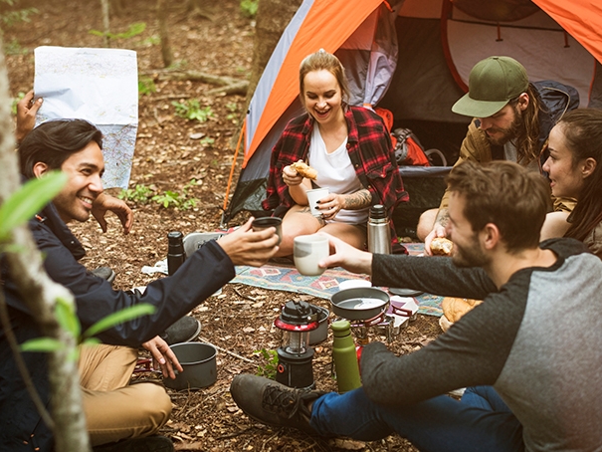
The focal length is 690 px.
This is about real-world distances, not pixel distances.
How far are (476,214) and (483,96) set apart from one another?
1.94m

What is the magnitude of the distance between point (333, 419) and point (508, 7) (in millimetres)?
3991

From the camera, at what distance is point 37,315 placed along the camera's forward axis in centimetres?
109

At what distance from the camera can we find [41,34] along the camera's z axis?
11392mm

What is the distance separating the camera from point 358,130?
14.3 ft

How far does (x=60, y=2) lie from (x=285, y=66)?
9.76 meters

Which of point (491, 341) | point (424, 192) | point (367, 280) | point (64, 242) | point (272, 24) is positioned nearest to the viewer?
point (491, 341)

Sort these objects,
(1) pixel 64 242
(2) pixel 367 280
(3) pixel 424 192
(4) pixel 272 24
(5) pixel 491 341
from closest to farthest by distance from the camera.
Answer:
1. (5) pixel 491 341
2. (1) pixel 64 242
3. (2) pixel 367 280
4. (3) pixel 424 192
5. (4) pixel 272 24

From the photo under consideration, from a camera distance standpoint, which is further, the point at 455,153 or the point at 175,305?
the point at 455,153

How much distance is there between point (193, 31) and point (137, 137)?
4.37m

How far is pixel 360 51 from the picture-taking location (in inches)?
208

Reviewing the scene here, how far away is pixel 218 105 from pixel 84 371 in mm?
4987

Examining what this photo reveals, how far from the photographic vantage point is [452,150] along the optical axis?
570 centimetres

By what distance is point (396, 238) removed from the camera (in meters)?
4.59

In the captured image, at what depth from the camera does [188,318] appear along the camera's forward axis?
3.50 m

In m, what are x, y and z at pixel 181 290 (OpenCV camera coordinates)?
(-0.39, 0.21, 2.23)

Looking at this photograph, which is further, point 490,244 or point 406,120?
point 406,120

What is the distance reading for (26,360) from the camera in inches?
86.4

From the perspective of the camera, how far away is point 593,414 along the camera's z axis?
1930 mm

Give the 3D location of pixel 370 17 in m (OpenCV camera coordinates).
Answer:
(0.52, -1.57, 5.25)

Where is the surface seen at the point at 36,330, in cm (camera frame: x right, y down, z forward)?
(-86, 34, 222)

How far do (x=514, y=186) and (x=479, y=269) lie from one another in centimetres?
61

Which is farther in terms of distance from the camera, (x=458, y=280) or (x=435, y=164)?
(x=435, y=164)
